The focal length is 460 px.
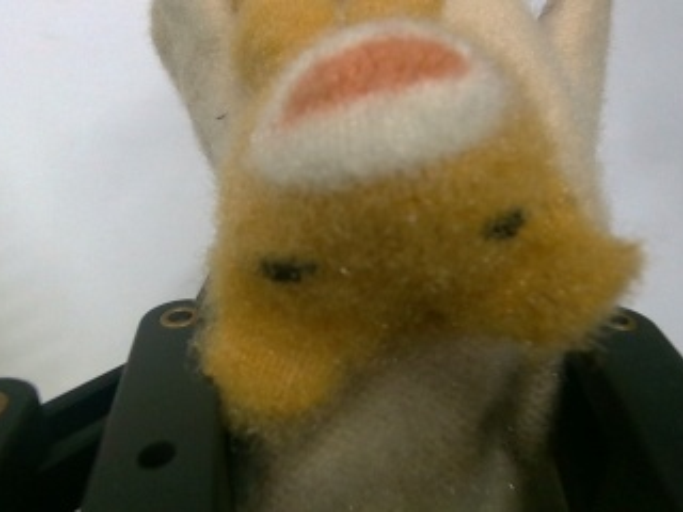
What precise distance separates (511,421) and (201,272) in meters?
0.17

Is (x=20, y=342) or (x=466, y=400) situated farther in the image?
(x=20, y=342)

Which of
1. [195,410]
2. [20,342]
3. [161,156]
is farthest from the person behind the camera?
[161,156]

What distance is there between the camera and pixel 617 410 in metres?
0.06

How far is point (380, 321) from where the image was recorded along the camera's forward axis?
0.06 meters

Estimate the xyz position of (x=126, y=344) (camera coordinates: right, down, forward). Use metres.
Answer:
(-0.094, 0.039, 0.203)

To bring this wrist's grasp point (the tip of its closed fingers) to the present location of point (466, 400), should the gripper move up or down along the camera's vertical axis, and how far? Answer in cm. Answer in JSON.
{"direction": "down", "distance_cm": 2.5}

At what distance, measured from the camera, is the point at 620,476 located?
0.06 m

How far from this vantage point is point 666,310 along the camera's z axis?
210mm

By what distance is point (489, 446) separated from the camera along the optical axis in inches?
2.79

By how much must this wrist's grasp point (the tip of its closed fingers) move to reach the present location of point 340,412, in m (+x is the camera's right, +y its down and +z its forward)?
(-0.005, 0.027, -0.043)

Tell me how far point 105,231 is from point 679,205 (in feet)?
0.92

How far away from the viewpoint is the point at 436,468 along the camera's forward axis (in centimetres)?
6.9

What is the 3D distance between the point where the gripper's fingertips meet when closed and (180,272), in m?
0.13

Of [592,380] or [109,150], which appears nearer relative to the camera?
[592,380]

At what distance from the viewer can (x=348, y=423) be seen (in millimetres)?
66

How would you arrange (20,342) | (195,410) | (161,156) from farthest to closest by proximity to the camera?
(161,156), (20,342), (195,410)

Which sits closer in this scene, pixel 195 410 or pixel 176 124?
pixel 195 410

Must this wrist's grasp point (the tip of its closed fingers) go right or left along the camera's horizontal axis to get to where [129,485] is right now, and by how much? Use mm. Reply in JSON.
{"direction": "left", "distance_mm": 29}

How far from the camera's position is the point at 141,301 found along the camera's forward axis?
0.687ft

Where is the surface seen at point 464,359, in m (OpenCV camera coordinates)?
(0.017, 0.014, 0.064)

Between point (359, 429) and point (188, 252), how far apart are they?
0.17 m

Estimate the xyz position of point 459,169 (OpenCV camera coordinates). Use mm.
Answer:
(14, -10, 54)

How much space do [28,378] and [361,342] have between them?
19.7 cm

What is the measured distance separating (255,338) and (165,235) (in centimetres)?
17.4

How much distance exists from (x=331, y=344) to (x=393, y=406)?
0.01m

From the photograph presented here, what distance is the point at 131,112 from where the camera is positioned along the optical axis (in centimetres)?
24.4
